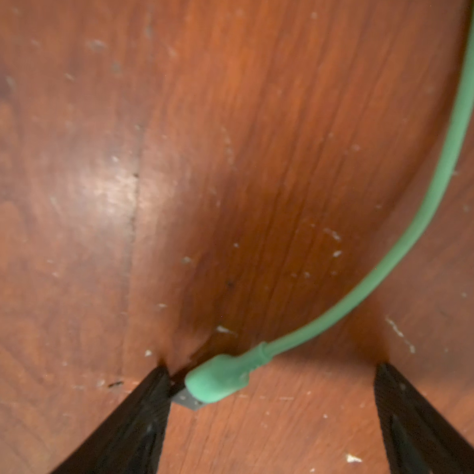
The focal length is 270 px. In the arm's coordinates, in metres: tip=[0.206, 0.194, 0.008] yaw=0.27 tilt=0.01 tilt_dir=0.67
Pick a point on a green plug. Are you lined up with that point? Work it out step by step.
Green plug: at (219, 382)
Spot straight below the gripper: (268, 377)
Error right in the picture ≈ -0.017 m
Error up in the picture ≈ 0.003 m
Picture right, in the arm's axes = (cos(yaw), sin(yaw)) = (cos(0.27), sin(0.27)) = (0.964, 0.267)
Picture up, in the arm's axes = (-sin(yaw), cos(yaw)) = (-0.267, 0.964)
Move = error right * picture right + error up * picture up = -0.017 * (0.964, 0.267) + 0.003 * (-0.267, 0.964) = (-0.017, -0.002) m
Target = tip + move = (0.206, 0.194) + (-0.017, -0.002) = (0.189, 0.192) m
Length of the move = sqrt((-0.017)^2 + (-0.002)^2) = 0.017 m
Lined up (within 0.02 m)? 0.017 < 0.02, so yes
